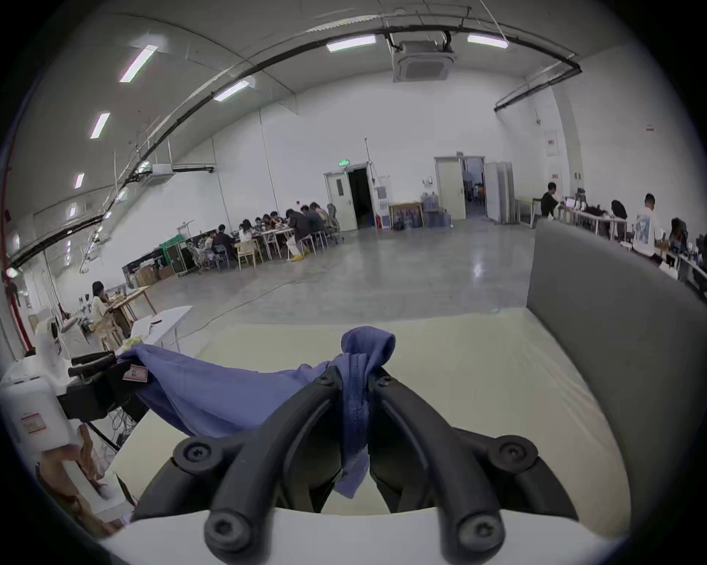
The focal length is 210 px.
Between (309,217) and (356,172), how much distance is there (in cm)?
292.9

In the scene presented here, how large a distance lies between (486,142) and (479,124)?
640mm

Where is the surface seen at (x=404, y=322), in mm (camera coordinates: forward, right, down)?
(1087, 269, 214)

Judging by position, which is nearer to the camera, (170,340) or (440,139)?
(170,340)

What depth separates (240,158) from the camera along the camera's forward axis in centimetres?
634.3

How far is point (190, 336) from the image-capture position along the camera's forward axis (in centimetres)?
230.3

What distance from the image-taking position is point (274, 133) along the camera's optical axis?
5.858 metres

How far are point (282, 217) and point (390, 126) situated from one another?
4.774m

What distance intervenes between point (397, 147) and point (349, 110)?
6.611 ft

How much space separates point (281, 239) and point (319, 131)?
392.2 centimetres

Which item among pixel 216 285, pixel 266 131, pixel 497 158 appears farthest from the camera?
pixel 266 131

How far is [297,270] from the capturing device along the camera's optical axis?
13.434 feet

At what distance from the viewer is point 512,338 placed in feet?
2.516

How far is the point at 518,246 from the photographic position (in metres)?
3.332

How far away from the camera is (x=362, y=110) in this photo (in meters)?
5.229

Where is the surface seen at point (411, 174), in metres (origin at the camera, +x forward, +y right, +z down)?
(5.889, 1.818, -3.381)

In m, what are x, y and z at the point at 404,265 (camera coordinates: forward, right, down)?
(3.401, 0.842, -0.274)

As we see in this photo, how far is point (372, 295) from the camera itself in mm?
2652

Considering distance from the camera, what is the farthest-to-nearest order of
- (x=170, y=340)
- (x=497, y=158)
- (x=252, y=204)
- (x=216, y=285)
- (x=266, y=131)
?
1. (x=252, y=204)
2. (x=266, y=131)
3. (x=497, y=158)
4. (x=216, y=285)
5. (x=170, y=340)

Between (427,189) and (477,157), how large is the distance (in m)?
2.105

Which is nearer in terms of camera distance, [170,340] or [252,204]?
[170,340]

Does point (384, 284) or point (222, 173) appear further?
point (222, 173)

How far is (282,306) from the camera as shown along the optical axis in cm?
275.8
